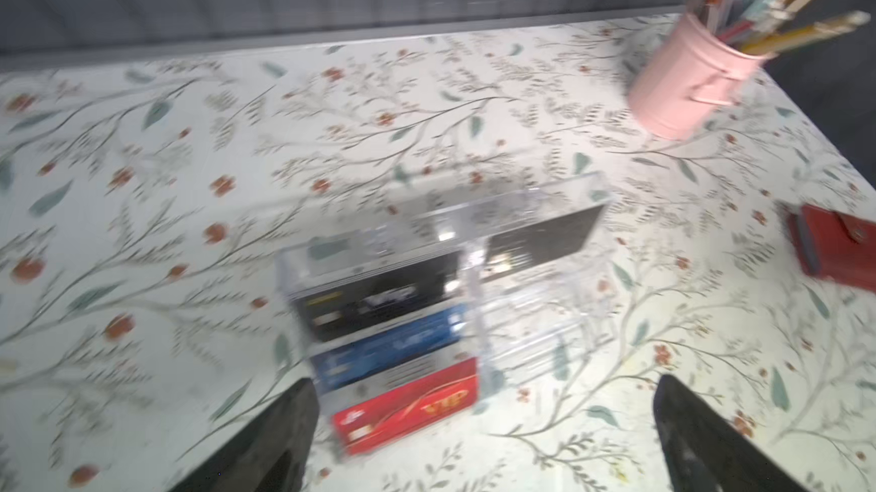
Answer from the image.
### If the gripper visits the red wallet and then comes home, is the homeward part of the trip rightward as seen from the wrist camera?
no

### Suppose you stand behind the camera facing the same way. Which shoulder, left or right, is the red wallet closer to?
right

